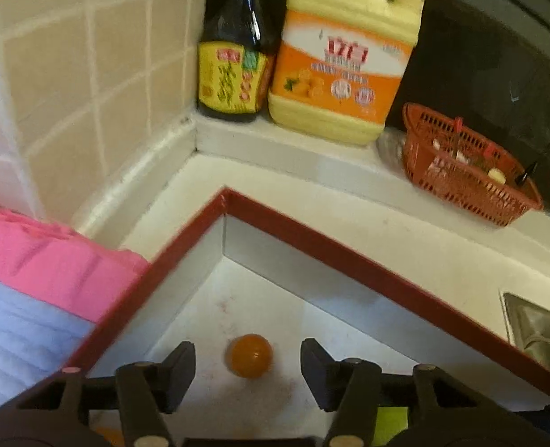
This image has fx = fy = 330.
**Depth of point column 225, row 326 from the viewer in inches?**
Depth: 8.0 inches.

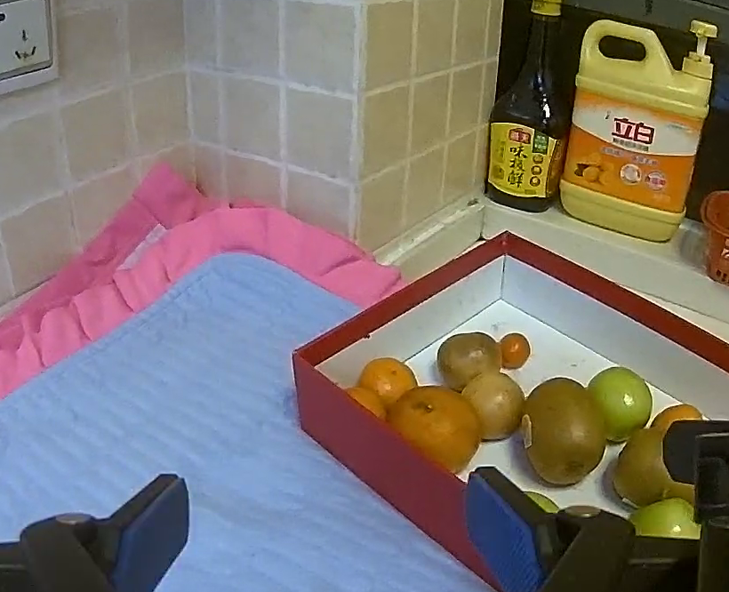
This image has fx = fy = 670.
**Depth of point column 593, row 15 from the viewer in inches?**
Depth: 25.2 inches.

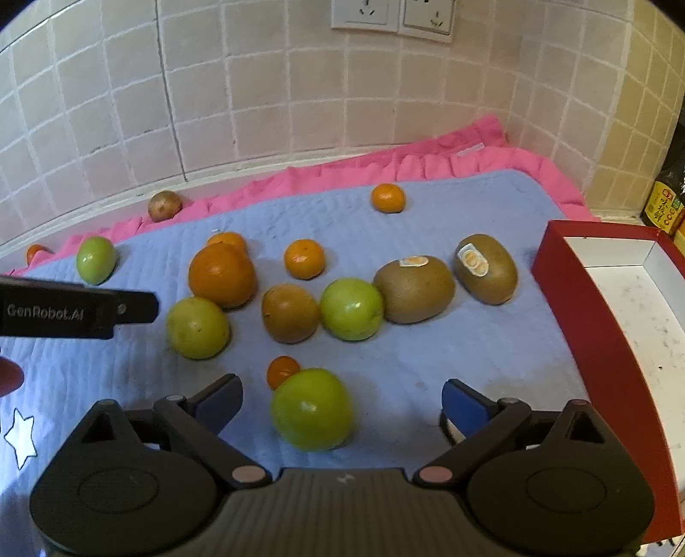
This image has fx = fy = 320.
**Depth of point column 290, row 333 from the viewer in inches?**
Depth: 8.9 inches.

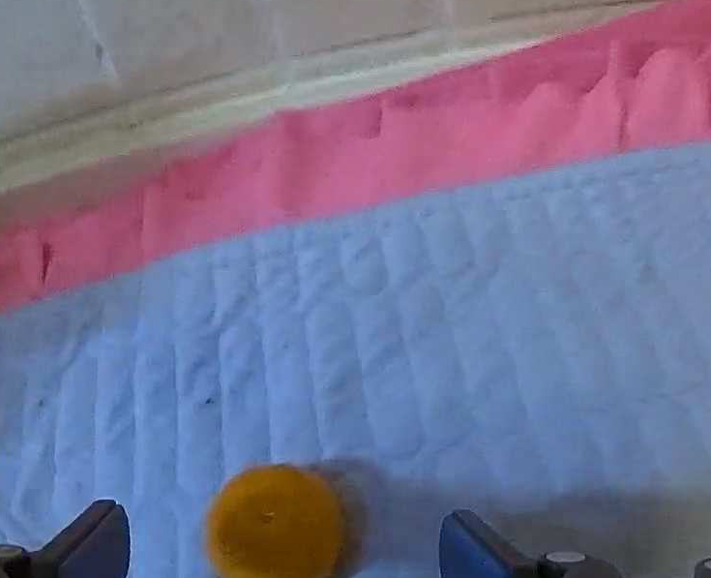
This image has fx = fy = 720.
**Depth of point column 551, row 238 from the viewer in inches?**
Depth: 10.0 inches.

